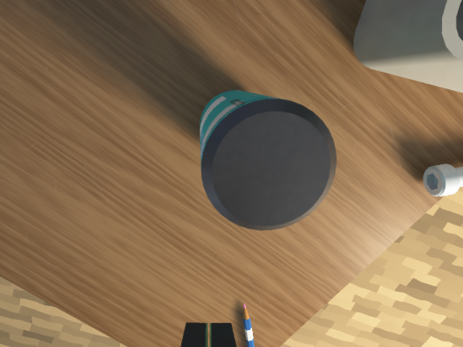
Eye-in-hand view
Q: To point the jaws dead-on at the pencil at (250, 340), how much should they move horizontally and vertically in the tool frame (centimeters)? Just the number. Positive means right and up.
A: [+4.2, -13.9]
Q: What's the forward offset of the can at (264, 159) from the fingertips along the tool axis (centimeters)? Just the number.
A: 1.1
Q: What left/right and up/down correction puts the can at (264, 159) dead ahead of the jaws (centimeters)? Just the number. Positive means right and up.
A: [+2.1, +7.3]
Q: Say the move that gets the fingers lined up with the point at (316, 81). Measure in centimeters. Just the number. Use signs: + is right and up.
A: [+8.1, +10.2]
